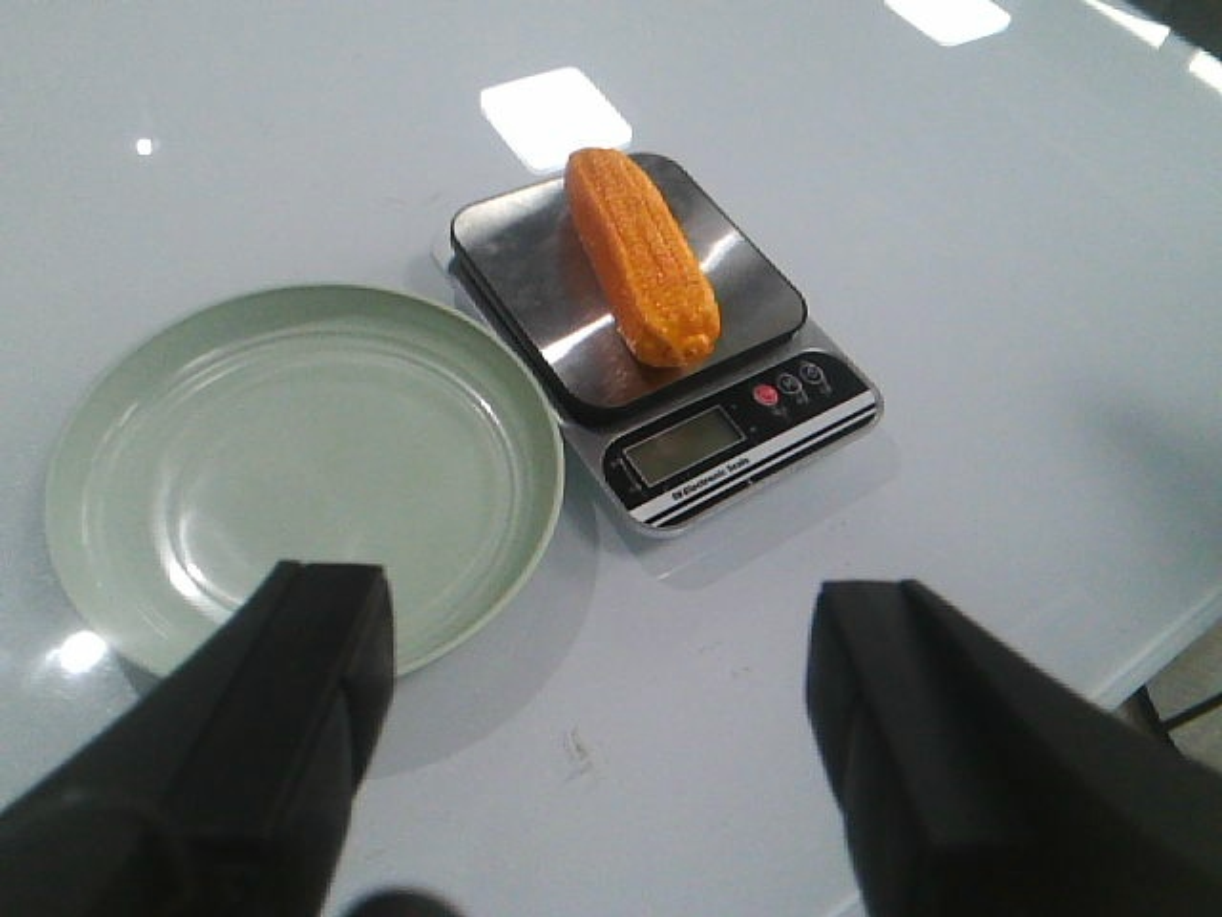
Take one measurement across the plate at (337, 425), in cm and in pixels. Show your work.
True size ≈ 19.6 cm
Edges: (48, 480), (562, 480)
Apparent size = 562 - 48 = 514 px
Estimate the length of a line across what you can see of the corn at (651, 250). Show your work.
True size ≈ 4.3 cm
Edges: (596, 274), (684, 236)
Apparent size = √((684 - 596)² + (274 - 236)²) = 96 px
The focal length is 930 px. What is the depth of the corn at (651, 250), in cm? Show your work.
Depth = focal length · true size / apparent size = 930 · 4.3 / 96 = 41.7 cm
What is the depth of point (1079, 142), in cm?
64.4
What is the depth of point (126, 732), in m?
0.080
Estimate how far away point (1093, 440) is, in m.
0.480
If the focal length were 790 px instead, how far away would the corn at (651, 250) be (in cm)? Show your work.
Depth = focal length · true size / apparent size = 790 · 4.3 / 96 = 35.4 cm
